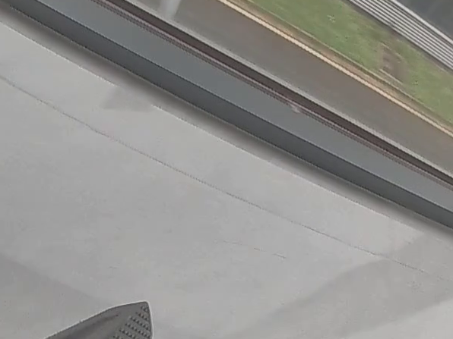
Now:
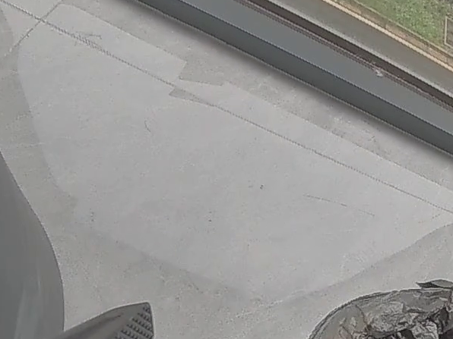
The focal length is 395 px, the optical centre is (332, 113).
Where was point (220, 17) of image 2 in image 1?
[131, 48]
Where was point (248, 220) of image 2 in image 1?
[153, 266]
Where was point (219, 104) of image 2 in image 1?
[126, 140]
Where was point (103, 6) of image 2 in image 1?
[12, 31]
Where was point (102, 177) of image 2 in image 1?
[0, 219]
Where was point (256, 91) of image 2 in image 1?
[167, 127]
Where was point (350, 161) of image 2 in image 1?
[265, 202]
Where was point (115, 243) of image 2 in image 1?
[11, 291]
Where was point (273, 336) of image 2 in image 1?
out of view
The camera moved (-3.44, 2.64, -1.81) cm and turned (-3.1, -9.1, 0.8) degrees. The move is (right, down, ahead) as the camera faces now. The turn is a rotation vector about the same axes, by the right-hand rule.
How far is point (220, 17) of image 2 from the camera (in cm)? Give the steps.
Match in image 1: (131, 48)
Lens distortion: too large to triangulate
Estimated depth ≈ 60.8 cm
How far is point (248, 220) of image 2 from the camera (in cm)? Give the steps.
Match in image 1: (153, 266)
Lens distortion: too large to triangulate
Estimated depth ≈ 49.5 cm
